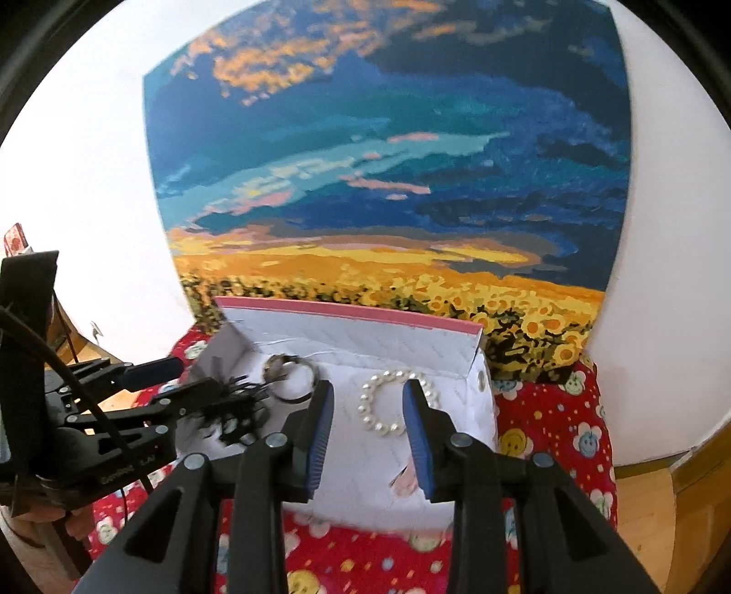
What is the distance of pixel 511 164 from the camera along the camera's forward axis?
0.514 feet

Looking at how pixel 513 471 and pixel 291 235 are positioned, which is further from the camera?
pixel 291 235

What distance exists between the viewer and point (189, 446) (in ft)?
0.710

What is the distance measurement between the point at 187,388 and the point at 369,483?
0.512 feet

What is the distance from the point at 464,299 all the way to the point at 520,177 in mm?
112

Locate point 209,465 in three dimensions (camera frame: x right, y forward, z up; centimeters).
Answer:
(-4.6, 6.5, -4.4)

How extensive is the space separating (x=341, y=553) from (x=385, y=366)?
0.187 m

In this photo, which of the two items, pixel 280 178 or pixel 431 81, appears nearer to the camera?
pixel 431 81

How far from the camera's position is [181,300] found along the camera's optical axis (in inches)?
17.16

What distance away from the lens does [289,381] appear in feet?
0.947

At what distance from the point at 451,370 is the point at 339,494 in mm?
157

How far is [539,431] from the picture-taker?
21.1 cm

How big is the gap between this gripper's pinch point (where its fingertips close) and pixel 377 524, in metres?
0.131

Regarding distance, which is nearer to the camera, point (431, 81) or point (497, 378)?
point (431, 81)

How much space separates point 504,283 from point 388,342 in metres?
0.117

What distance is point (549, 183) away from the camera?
0.504ft

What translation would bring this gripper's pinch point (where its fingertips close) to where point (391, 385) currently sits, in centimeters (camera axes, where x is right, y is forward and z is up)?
(2.3, 14.4, -3.2)

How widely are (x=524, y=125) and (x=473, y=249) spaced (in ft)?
0.349

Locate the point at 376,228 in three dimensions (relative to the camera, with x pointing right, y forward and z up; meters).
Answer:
(0.008, 0.215, 0.071)

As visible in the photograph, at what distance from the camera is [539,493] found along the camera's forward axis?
0.171 ft

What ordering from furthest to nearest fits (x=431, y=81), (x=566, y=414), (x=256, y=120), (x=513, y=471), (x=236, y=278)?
(x=236, y=278)
(x=566, y=414)
(x=256, y=120)
(x=431, y=81)
(x=513, y=471)

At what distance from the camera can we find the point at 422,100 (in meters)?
0.148

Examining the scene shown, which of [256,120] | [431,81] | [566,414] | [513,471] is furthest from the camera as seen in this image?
[566,414]

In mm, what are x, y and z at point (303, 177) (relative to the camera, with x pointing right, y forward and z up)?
(-52, 205, 114)

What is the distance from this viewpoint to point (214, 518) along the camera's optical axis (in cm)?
5.3

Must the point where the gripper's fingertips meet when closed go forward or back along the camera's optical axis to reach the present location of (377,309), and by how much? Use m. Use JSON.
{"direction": "forward", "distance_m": 0.101}

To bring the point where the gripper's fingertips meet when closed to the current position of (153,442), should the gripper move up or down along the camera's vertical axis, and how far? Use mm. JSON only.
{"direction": "down", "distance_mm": 21}
